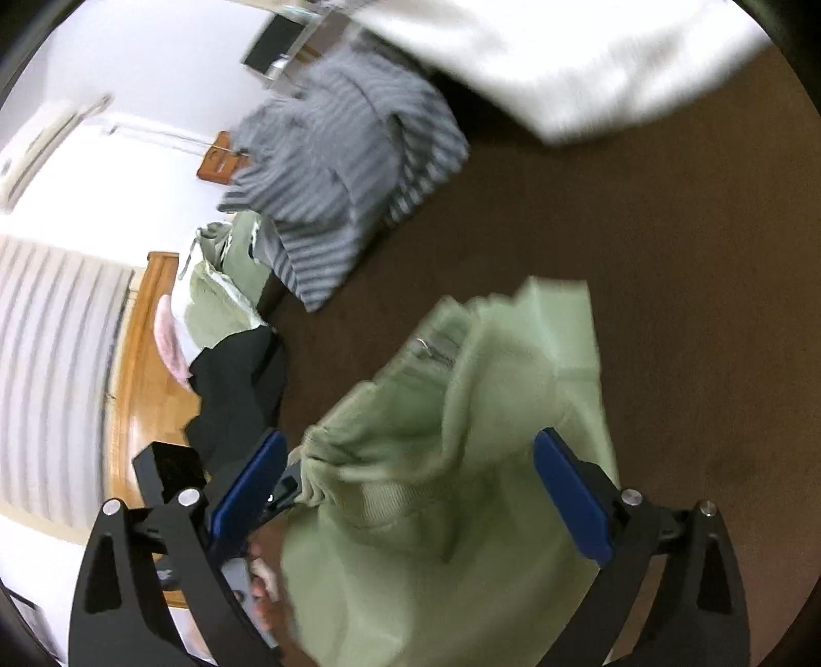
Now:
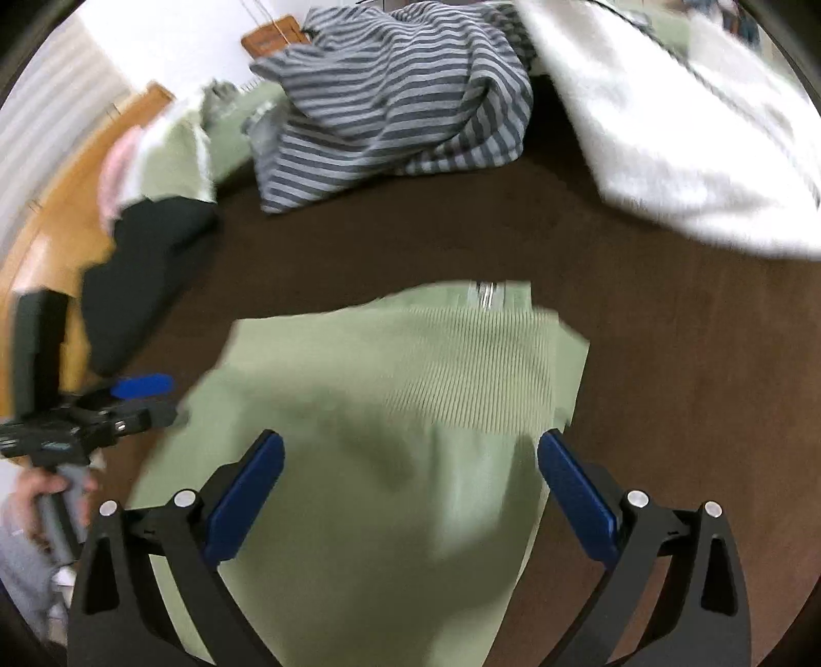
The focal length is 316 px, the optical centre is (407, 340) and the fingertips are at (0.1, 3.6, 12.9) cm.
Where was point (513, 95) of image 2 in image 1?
[424, 104]
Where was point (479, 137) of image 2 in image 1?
[424, 156]
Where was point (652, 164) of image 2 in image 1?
[562, 82]
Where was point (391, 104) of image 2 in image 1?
[343, 176]
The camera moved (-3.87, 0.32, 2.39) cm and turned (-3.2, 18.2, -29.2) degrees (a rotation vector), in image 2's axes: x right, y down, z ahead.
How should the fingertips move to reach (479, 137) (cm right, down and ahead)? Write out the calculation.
Match in image 1: (424, 156)
Lens distortion: noticeable, but triangulation still works here
Without the rotation = (424, 156) rotated by (3.2, -18.2, 29.2) degrees = (421, 142)
Parallax in x = 421 - 479 = -58 px
Pixels from centre = 421 - 407 = 14 px
Depth = (focal length * move right - pixels from centre * move ahead) / parallax = (316 * (-3.87) - 14 * 2.39) / (-58) = (-1222.92 - 33.46) / (-58) = -1256.38 / (-58) = 21.7 cm
Right of the camera ≈ 5.9 cm
Down from the camera ≈ -16.9 cm
From the fingertips = (right, down, depth) - fingertips = (5.9, -16.9, 21.7) - (0.1, 3.6, 12.9) = (5.8, -20.5, 8.8) cm
Between the fingers? no
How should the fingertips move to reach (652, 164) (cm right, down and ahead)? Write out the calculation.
Match in image 1: (562, 82)
Lens distortion: too large to triangulate
Estimated depth ≈ 13.7 cm
Right of the camera ≈ 16.3 cm
Down from the camera ≈ -11.7 cm
From the fingertips = (right, down, depth) - fingertips = (16.3, -11.7, 13.7) - (0.1, 3.6, 12.9) = (16.2, -15.3, 0.8) cm
Between the fingers? no
